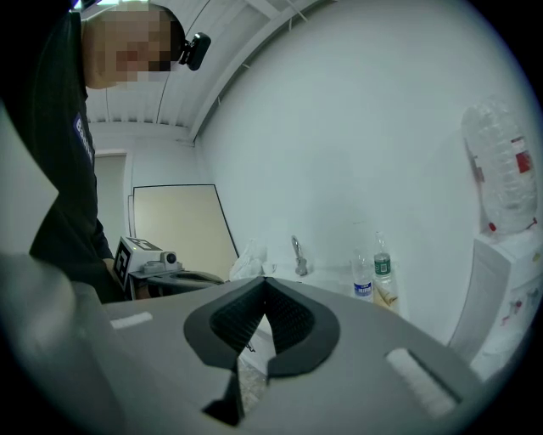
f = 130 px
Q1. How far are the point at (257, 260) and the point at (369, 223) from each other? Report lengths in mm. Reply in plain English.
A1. The real-world distance between the point at (257, 260) and the point at (369, 223) is approximately 777 mm.

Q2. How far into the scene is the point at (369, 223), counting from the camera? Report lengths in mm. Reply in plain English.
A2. The distance between the lens and the point at (369, 223) is 512 mm.

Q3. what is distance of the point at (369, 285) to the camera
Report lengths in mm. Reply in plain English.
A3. The distance between the lens and the point at (369, 285) is 309 mm.

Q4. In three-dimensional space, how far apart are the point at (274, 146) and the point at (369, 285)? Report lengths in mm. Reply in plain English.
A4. Measured point to point, the point at (274, 146) and the point at (369, 285) are 908 mm apart.

